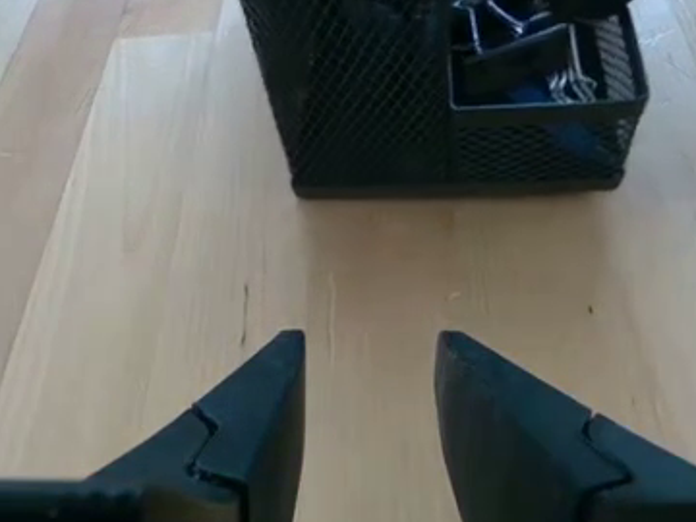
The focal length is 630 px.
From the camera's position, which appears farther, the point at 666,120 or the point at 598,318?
the point at 666,120

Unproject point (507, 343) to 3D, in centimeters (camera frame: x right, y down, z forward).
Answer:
(4.5, 2.3, 18.2)

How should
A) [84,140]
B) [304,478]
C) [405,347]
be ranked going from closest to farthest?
[304,478] → [405,347] → [84,140]

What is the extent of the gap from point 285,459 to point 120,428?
0.109m

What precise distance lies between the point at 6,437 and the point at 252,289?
0.269ft

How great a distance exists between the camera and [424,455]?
162mm

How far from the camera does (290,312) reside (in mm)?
189

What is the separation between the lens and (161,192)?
0.726ft

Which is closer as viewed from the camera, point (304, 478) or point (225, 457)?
point (225, 457)

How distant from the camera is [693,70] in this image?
0.236 meters

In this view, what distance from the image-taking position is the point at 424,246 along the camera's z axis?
20.2 cm

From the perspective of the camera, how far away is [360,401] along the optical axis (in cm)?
17.2

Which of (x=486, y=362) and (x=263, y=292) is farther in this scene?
(x=263, y=292)

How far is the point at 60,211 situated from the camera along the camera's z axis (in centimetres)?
21.9

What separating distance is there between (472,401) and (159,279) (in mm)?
140

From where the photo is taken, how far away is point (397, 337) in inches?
7.21

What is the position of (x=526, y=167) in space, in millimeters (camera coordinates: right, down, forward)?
(55, -29, 198)

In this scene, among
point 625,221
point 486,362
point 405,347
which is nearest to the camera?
point 486,362

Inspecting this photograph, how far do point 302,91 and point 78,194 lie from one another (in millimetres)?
99

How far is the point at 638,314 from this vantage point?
18.2cm

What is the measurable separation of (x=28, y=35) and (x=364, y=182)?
7.35 inches

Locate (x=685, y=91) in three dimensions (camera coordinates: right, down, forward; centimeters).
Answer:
(12.1, -6.1, 23.0)

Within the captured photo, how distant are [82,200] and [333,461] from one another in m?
0.132
